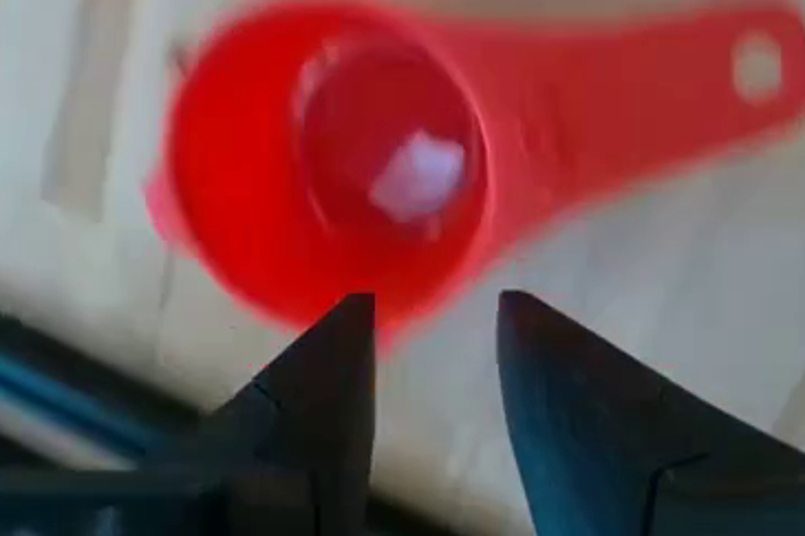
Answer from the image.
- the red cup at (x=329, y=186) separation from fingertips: 10.4 cm
